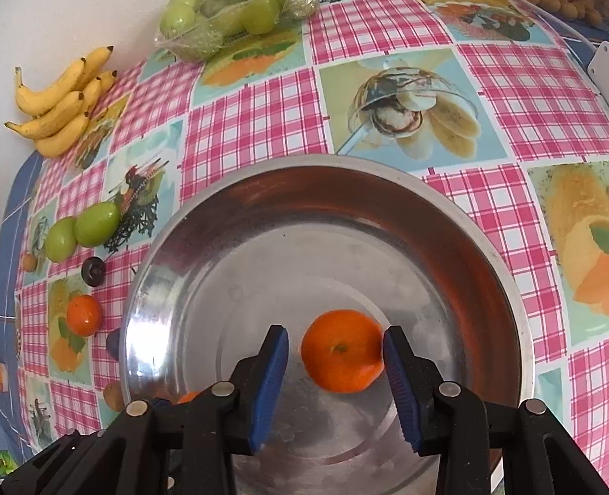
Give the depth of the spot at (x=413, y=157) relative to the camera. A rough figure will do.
~17 centimeters
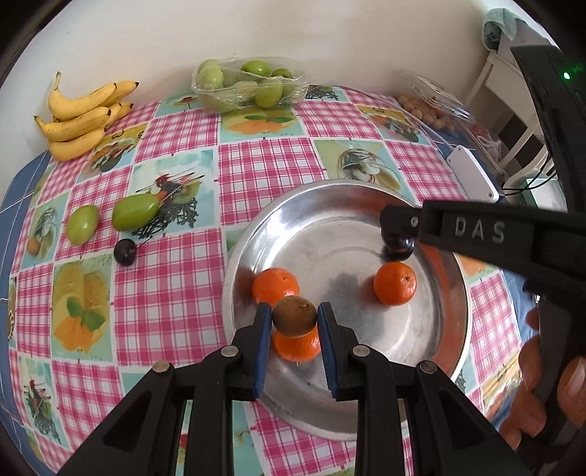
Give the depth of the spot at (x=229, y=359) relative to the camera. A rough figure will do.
~7 centimeters
